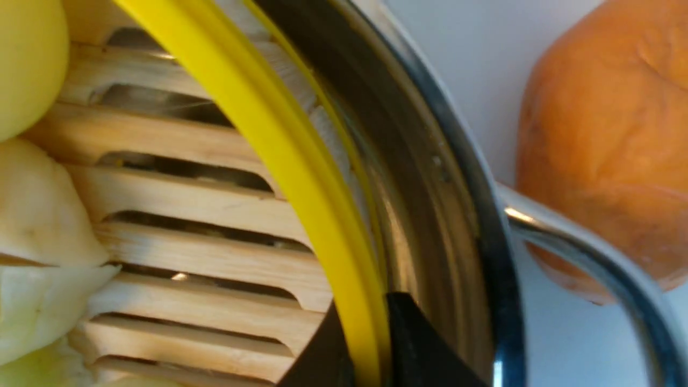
### How much distance separates the camera from the point at x=151, y=223? (Unit: cm)
around 11.8 cm

### How far does the camera sit from the point at x=168, y=73? (Unit: cm)
around 10.5 cm

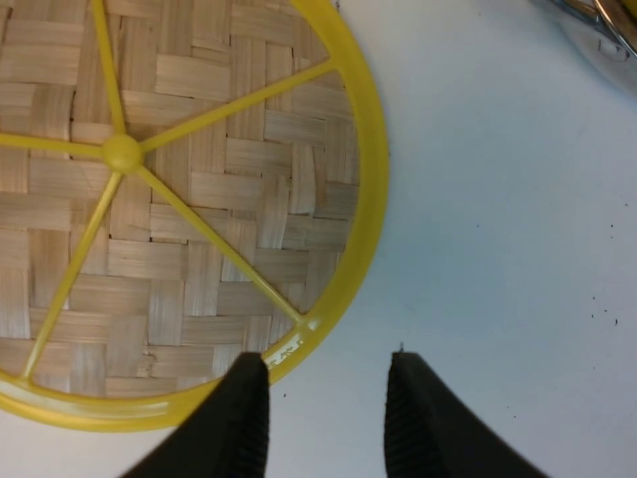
### How much distance separates the camera from the point at x=583, y=341? (Unit: cm)
around 30.7 cm

### How far does the camera sit from the point at x=560, y=304? (Unit: cm)
around 30.4 cm

